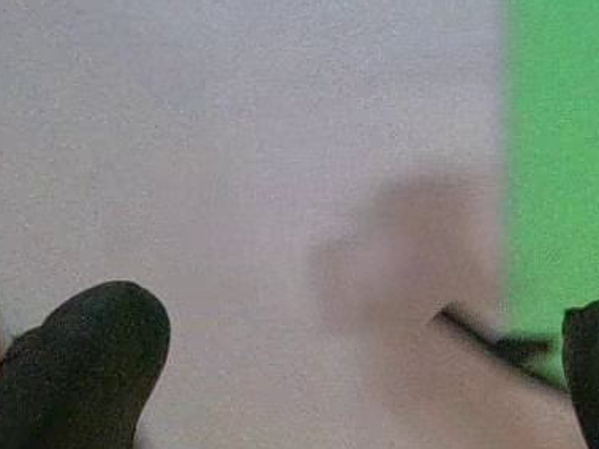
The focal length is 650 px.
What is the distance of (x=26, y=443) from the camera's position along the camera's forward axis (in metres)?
0.062

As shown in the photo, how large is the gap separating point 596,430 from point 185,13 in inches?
11.76

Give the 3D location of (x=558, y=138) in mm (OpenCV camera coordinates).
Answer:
(123, -41, 307)

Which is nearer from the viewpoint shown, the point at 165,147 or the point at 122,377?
the point at 122,377

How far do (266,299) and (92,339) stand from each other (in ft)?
1.144

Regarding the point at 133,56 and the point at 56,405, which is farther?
the point at 133,56

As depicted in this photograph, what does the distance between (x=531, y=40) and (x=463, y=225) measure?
0.102 metres

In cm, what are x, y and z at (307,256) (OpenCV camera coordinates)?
(0.5, 2.1, 39.7)

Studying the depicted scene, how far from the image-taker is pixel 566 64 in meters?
0.290

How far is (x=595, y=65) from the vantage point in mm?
287

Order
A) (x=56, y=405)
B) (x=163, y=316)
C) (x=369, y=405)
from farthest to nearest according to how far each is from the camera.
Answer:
(x=369, y=405)
(x=163, y=316)
(x=56, y=405)

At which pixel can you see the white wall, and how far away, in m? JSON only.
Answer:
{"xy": [229, 133], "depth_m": 0.365}

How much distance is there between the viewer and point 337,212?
372 mm

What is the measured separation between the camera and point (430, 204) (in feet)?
1.146

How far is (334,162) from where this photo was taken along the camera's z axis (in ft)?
1.163

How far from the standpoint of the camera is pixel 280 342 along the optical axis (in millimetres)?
445

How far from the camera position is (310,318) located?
42.4 centimetres

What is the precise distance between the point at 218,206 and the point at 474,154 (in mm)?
157
